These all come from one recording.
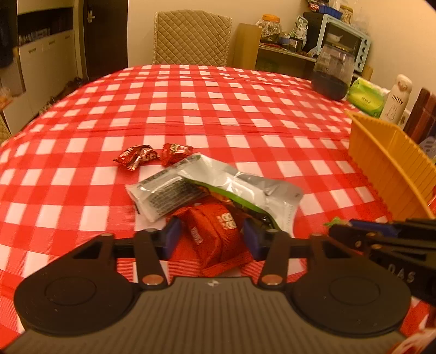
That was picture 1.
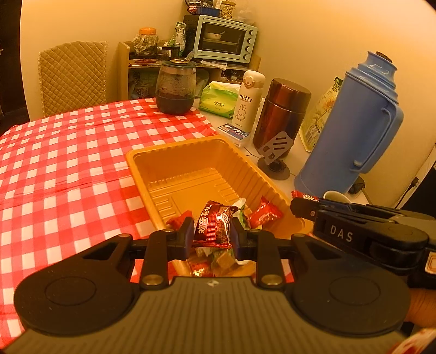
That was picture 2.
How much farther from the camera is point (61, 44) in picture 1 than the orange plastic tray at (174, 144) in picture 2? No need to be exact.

125 centimetres

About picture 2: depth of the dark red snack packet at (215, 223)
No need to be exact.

roughly 15 centimetres

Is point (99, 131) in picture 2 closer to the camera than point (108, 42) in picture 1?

yes

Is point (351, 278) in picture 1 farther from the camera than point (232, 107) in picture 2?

no

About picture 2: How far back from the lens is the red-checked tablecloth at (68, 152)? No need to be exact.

roughly 40 centimetres

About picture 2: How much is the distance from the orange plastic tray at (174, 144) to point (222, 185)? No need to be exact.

roughly 13 centimetres

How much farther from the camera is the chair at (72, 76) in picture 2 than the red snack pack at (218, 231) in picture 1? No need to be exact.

73 centimetres

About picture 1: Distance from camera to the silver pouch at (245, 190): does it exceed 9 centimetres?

yes

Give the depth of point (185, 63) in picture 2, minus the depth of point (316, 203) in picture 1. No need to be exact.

34 centimetres

